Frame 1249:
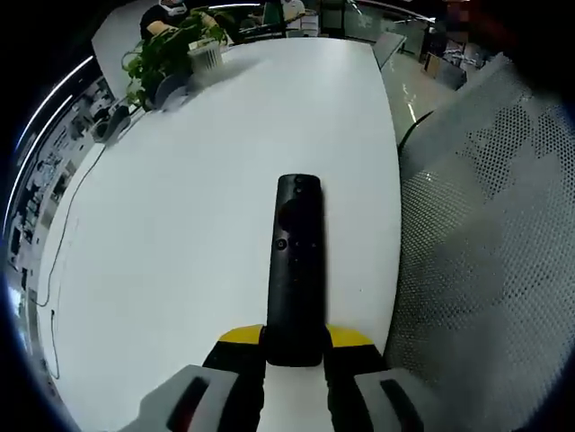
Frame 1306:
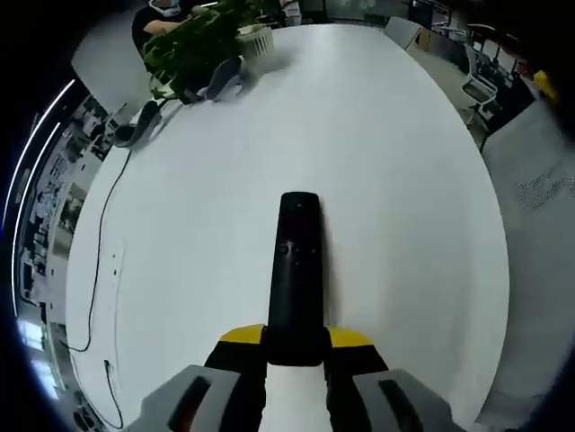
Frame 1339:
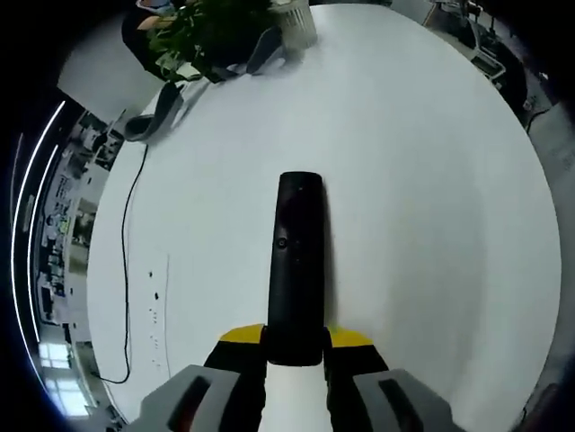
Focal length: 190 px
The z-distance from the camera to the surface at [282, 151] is 194 mm.
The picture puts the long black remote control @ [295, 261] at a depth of 126 mm.
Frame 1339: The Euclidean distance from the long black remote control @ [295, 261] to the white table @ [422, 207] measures 120 mm.
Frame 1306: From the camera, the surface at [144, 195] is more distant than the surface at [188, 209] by 35 mm.
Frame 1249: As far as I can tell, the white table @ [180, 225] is 167 mm from the camera.
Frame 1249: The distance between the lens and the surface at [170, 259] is 152 mm.
